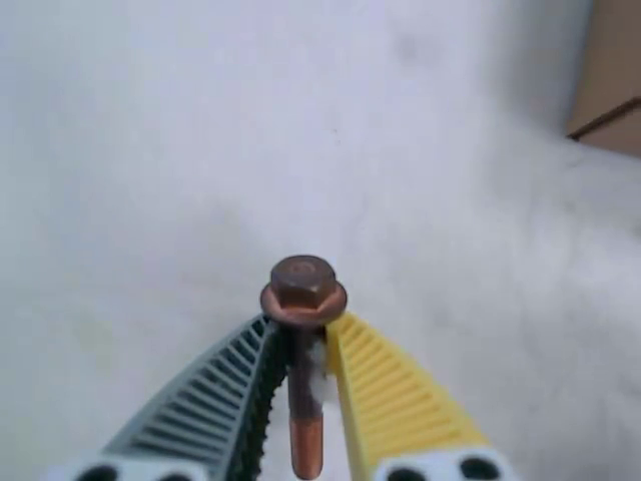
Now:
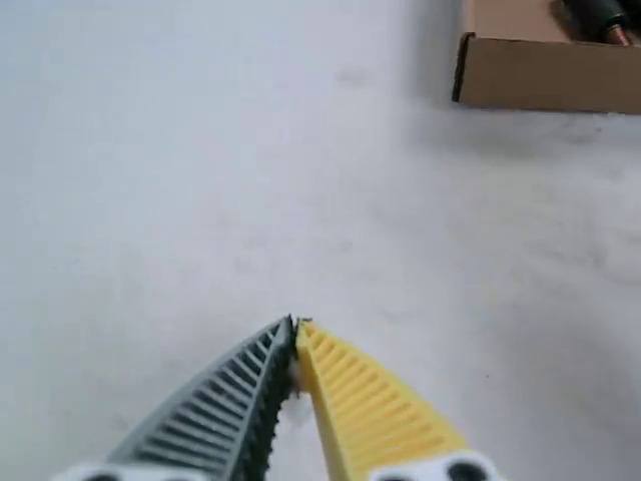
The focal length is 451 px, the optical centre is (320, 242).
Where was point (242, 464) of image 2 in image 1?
on the gripper
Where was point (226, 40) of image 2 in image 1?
out of view
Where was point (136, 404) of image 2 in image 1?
out of view
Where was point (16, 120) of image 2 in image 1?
out of view
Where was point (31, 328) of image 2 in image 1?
out of view
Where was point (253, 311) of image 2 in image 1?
hidden
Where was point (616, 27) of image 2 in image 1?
out of view
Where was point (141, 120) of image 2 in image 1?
[83, 77]
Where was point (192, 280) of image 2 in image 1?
[177, 357]
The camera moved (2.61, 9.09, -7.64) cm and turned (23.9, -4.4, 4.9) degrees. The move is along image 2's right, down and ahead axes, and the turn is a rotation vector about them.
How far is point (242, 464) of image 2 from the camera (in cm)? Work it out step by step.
Match in image 1: it moves with the camera, so can't triangulate
Depth by eye ≈ 8.2 cm
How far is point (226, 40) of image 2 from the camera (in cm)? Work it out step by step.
Match in image 1: out of view, so can't triangulate
Depth by eye ≈ 28.2 cm
